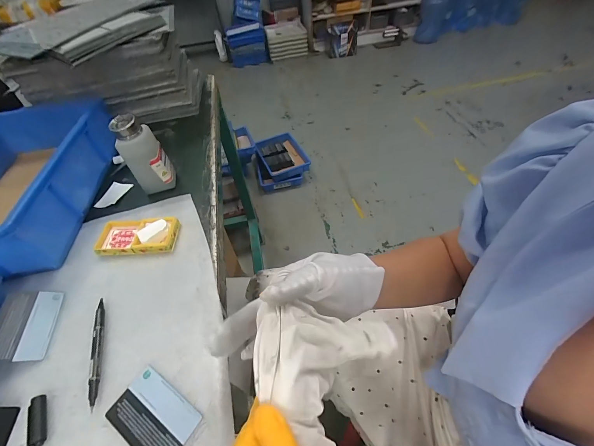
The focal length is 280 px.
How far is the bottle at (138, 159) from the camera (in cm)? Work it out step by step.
Opposite edges: (117, 115), (167, 190)
Real size across the view ≈ 14.7 cm
Apparent size = √((167 − 117)² + (190 − 115)²) = 90 px
Distance = focal length × real size ÷ apparent size = 280 × 14.7 ÷ 90 = 45.7 cm
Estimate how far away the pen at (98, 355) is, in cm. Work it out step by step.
Opposite edges: (100, 298), (92, 410)
Real size across the view ≈ 12.8 cm
Apparent size = √((100 − 92)² + (410 − 298)²) = 112 px
Distance = focal length × real size ÷ apparent size = 280 × 12.8 ÷ 112 = 32.0 cm
